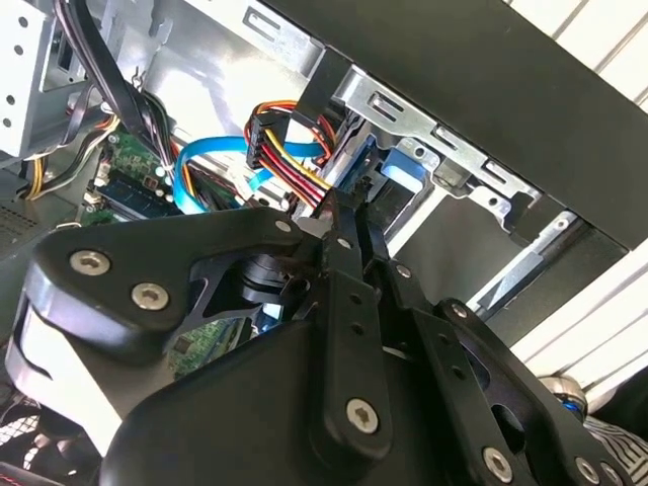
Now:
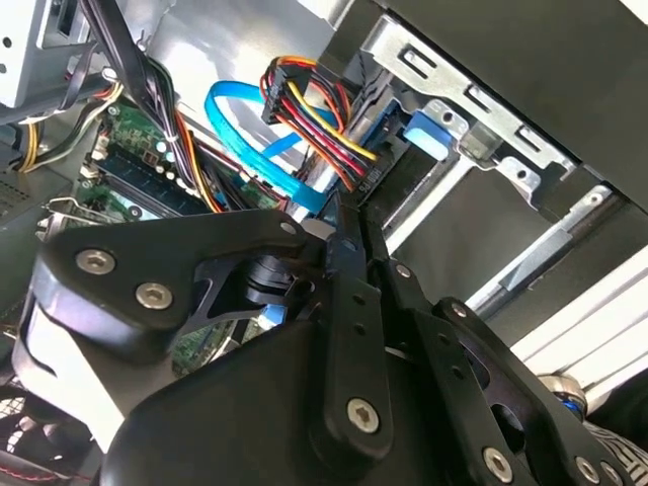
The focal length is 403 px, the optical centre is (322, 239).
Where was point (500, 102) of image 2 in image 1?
[465, 141]
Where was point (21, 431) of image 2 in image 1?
[37, 448]
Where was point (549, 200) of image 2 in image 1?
[519, 226]
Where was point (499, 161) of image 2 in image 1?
[474, 187]
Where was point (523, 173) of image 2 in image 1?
[495, 200]
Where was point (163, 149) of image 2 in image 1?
[162, 173]
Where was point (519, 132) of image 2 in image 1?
[486, 165]
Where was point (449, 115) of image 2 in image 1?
[420, 151]
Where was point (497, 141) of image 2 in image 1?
[467, 173]
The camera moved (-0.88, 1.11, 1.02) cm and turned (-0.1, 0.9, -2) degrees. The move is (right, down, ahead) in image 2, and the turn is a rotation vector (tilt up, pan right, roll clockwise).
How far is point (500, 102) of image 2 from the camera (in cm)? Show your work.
In image 1: (465, 141)
Lens distortion: small
With the camera's turn undone = (465, 141) rotated by (0.1, -0.9, 2) degrees = (461, 146)
Shift in y = 146 - 102 = 44 px
Pixels from centre = 146 - 239 = -93 px
Depth = (focal length × move down - pixels from centre × move ahead) / shift = (403 × 1.11 - (-93) × 1.02) / 44 = (447.33 - (-94.86)) / 44 = 542.19 / 44 = 12.3 cm
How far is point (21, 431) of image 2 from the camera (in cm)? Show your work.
In image 1: (37, 448)
Lens distortion: small
With the camera's turn undone = (37, 448) rotated by (0.1, -0.9, 2) degrees = (20, 439)
Shift in y = 439 - 431 = 8 px, too small to triangulate
Depth by eye ≈ 30.5 cm
